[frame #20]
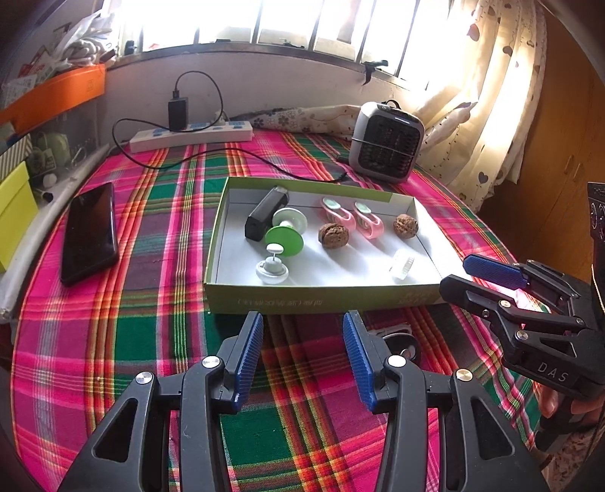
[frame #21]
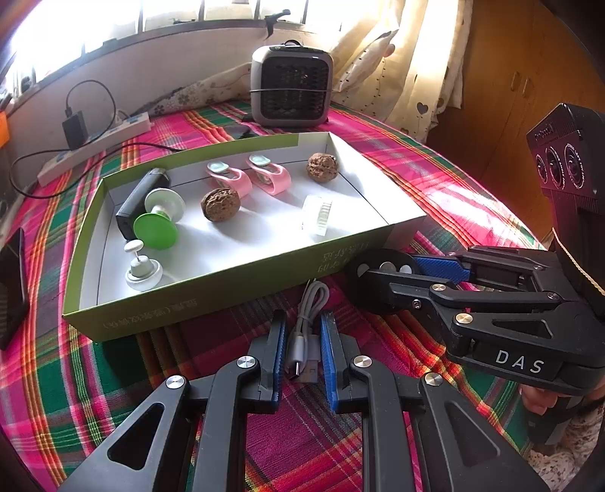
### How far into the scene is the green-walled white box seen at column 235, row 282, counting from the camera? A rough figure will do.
It's roughly 11 cm from the lens.

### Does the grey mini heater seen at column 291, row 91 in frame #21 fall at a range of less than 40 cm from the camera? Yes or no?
yes

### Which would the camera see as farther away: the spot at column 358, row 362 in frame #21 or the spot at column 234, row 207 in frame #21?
Looks like the spot at column 234, row 207 in frame #21.

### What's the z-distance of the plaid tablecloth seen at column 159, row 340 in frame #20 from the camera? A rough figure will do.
The camera is 14 cm from the plaid tablecloth seen at column 159, row 340 in frame #20.

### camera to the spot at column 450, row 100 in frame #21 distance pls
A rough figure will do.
I'd say 66 cm.

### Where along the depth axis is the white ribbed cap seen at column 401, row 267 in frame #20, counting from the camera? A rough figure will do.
The camera is 20 cm from the white ribbed cap seen at column 401, row 267 in frame #20.

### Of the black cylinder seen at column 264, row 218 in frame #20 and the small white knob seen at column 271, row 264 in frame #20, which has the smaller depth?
The small white knob is nearer.

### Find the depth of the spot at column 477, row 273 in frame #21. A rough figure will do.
Around 12 cm.

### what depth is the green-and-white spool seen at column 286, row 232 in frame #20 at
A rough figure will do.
Around 19 cm.

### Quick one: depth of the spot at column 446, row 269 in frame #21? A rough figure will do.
The spot at column 446, row 269 in frame #21 sits about 12 cm away.

